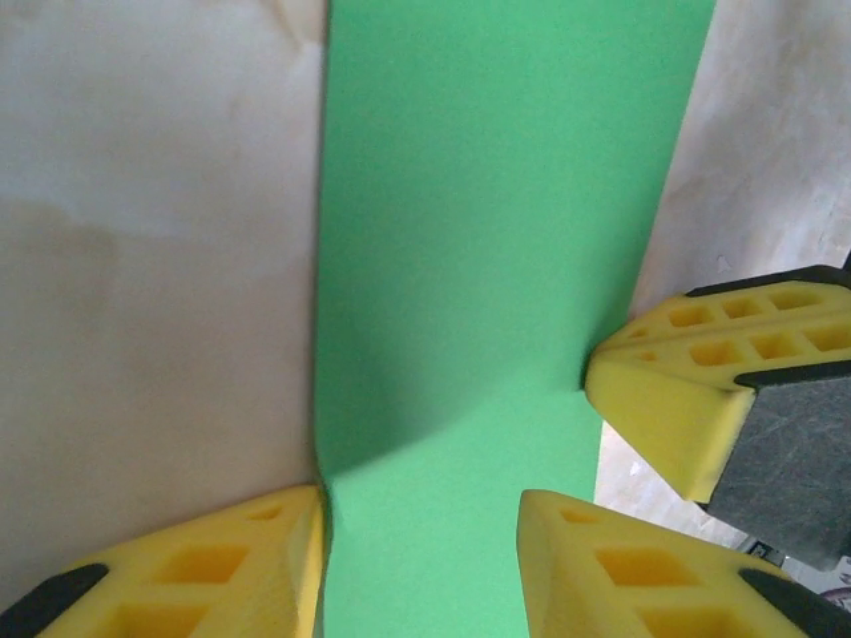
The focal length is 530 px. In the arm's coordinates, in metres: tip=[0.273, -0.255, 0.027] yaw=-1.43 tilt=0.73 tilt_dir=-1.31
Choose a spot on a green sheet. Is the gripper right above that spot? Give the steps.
Green sheet: pixel (500, 132)
Spot straight below the gripper: (379, 480)
Offset right in the picture ≈ 0.028 m
Offset up in the picture ≈ 0.064 m
Picture right, in the arm's axes = (cos(yaw), sin(yaw)) = (cos(-1.43), sin(-1.43)) = (0.140, -0.990)
Picture up, in the arm's axes = (-sin(yaw), cos(yaw)) = (0.990, 0.140)
Move = offset right × picture right + offset up × picture up = 0.028 × (0.140, -0.990) + 0.064 × (0.990, 0.140) = (0.067, -0.019) m
Goal = tip + move = (0.273, -0.255) + (0.067, -0.019) = (0.340, -0.274) m
Length of the move = √(0.067² + (-0.019)²) = 0.070 m
Lined up (within 0.02 m)? 0.070 ≥ 0.02, so no
